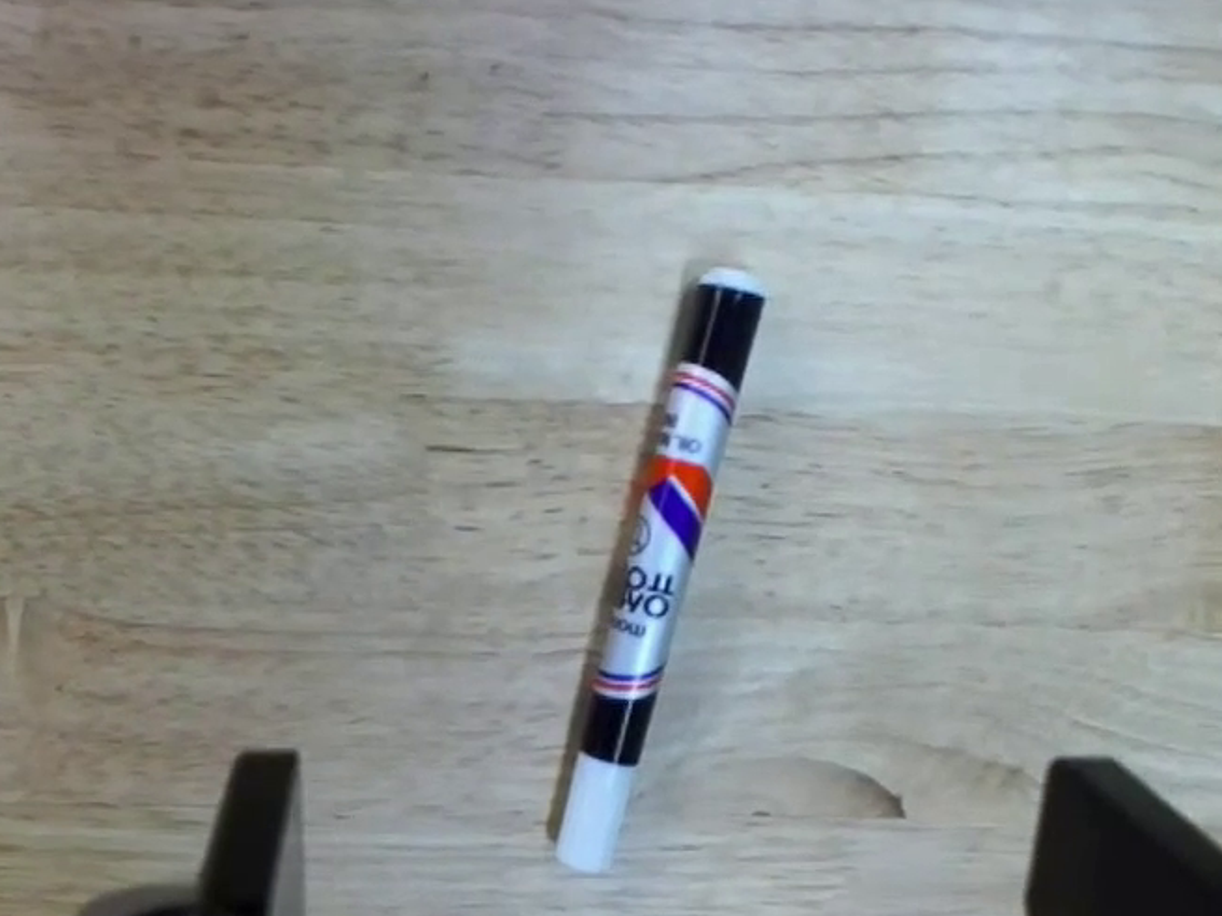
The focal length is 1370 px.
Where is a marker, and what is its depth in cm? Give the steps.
Location: (665, 543)
Endpoints: (568, 866), (732, 269)
Span in the image = √((732 − 568)² + (866 − 269)²) = 619 px
Actual span ≈ 14.6 cm
Distance from the camera = focal length × actual span ÷ span in the image = 1370 × 14.6 ÷ 619 = 32.3 cm
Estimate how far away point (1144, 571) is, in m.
0.344
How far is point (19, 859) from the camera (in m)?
0.340
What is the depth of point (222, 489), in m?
0.326
